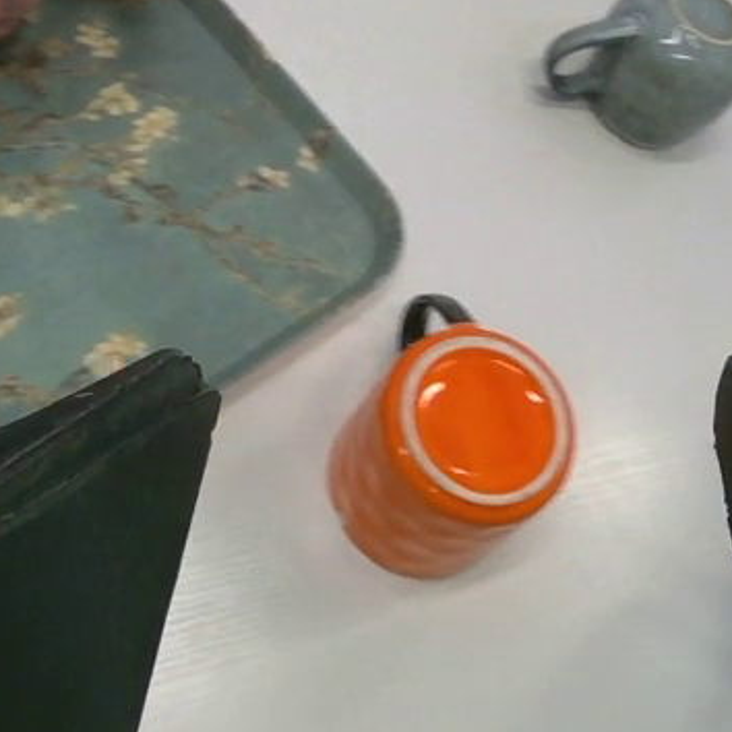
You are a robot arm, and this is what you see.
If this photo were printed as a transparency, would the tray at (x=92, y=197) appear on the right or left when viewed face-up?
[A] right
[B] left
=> B
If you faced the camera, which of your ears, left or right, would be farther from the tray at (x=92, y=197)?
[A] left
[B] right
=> A
